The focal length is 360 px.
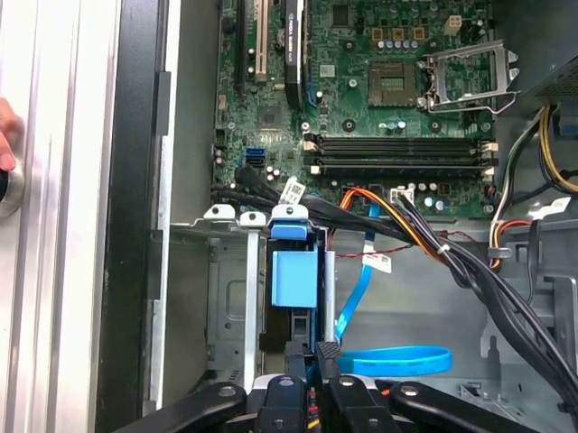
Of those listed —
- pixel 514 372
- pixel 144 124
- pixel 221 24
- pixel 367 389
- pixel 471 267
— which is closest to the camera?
pixel 367 389

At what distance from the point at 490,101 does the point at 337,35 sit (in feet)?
0.476

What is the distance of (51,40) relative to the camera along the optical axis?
0.365 m

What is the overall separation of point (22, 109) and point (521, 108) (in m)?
0.473

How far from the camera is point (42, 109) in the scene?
1.175ft

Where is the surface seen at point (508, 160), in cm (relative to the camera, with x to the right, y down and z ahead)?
(18.8, -5.2, 30.2)

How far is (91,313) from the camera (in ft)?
1.105

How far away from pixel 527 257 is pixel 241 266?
222mm

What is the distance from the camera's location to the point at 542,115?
0.292 m

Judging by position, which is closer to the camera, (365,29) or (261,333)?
(261,333)

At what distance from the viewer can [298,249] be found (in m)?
0.173

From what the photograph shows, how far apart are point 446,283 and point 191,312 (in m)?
0.220

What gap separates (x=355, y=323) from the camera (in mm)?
319

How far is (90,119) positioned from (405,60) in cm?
30.7

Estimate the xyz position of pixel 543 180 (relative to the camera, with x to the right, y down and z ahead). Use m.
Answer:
(0.225, -0.035, 0.311)

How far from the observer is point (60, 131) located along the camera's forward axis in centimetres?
35.5

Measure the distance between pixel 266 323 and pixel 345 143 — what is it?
0.187 m

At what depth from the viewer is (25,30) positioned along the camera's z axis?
0.367 metres

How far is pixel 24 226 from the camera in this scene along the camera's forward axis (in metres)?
0.348

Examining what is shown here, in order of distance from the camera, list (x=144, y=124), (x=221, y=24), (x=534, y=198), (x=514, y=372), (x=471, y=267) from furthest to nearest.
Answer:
1. (x=221, y=24)
2. (x=534, y=198)
3. (x=514, y=372)
4. (x=471, y=267)
5. (x=144, y=124)

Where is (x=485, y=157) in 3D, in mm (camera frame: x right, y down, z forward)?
(164, -52, 293)

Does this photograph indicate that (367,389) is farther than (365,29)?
No

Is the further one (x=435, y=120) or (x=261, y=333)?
(x=435, y=120)
